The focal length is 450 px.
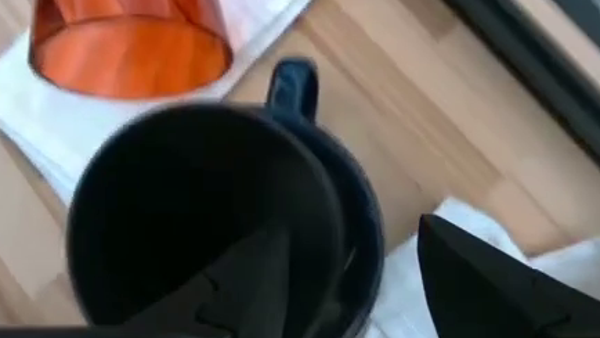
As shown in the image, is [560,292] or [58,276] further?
[58,276]

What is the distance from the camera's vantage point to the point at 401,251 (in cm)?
22.9

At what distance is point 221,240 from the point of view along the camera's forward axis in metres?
0.157

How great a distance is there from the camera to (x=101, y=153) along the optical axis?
134mm

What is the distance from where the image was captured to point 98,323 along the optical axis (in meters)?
0.133

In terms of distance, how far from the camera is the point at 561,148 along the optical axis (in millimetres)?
227

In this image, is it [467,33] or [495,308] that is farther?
[467,33]

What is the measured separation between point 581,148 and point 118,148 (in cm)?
21.9

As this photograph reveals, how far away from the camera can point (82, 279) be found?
137 millimetres

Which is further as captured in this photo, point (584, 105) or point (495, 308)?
point (584, 105)

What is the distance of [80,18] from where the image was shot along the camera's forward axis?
17.7 cm

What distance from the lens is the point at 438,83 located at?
0.240 metres

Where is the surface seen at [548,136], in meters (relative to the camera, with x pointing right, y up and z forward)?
(0.130, 0.017, 0.229)

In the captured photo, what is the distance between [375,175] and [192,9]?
124 millimetres

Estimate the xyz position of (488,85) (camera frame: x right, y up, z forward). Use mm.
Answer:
(101, 45, 235)

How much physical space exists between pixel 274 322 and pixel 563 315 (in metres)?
0.050

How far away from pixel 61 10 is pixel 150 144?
0.086 metres

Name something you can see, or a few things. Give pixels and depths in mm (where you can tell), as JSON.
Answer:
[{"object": "black mug", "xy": [212, 229]}, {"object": "tumbler", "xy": [123, 6], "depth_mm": 179}]
